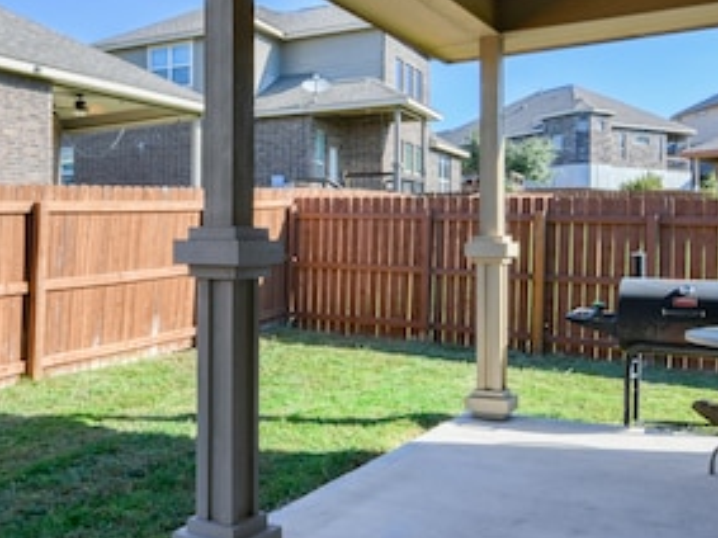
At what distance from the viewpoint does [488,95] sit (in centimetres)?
567

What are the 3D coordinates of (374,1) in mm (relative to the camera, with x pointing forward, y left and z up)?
(4748, -75, 1493)

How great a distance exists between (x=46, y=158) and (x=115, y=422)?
19.0 feet

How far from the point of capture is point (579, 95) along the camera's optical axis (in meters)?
34.6

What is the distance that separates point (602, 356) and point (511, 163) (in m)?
21.1

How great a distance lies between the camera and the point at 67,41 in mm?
11244

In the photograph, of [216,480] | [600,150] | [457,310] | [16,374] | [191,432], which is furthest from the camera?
[600,150]

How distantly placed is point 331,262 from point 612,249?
3248 millimetres

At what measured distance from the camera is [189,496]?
4.04m

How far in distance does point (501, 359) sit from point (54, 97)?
8113 mm

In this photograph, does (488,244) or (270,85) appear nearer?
(488,244)

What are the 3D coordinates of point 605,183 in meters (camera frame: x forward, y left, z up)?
(32.61, -8.92, 3.16)

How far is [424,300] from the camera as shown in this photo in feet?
33.1

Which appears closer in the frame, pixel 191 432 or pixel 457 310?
pixel 191 432

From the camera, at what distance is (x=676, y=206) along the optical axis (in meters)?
9.07

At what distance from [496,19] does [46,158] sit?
6.75m

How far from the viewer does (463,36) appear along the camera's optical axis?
564cm

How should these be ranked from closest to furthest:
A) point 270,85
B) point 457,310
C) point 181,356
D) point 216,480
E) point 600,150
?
point 216,480 → point 181,356 → point 457,310 → point 270,85 → point 600,150

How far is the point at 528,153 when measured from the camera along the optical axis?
96.6 feet

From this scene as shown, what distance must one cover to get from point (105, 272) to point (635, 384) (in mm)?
4548

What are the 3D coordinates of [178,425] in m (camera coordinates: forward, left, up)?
(5.52, 1.19, -1.02)

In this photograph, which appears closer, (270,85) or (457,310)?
(457,310)

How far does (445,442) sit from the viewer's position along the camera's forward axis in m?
5.09
